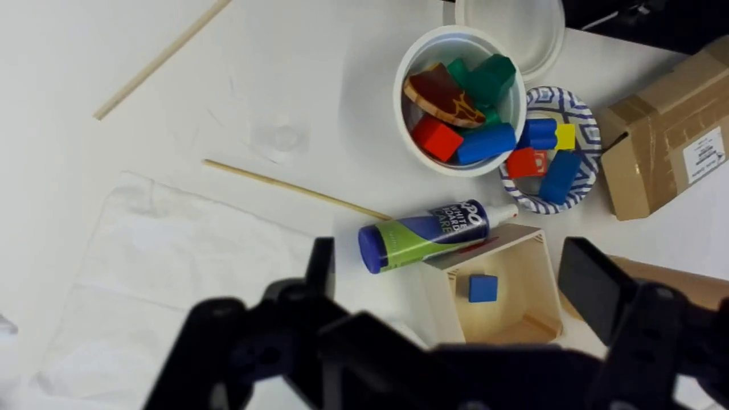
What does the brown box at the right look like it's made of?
Cardboard

Before I do anything, I need to know how wide the spray bottle at (425, 233) is. Tell me briefly.
Around 4.7 cm, I'd say.

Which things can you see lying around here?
Sticks, bottle, bowls, colored blocks, boxes, white cloth

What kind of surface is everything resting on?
A white tabletop

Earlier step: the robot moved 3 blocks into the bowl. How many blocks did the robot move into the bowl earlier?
3 blocks

